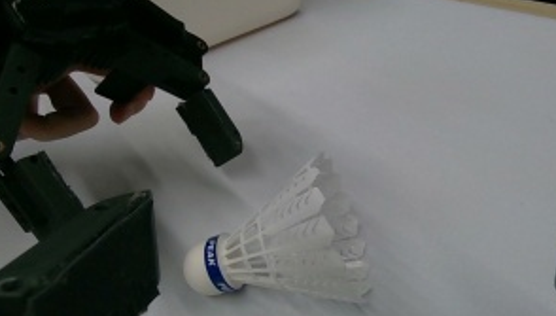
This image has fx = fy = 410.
the shuttlecock at (294, 239) further from lens than pixel (396, 148)
Write 1 for yes and 0 for no. -> 0
Estimate depth: pixel (398, 176). -> 9.2 in
Work out how far the shuttlecock at (294, 239) is from pixel (144, 4). -> 5.7 in
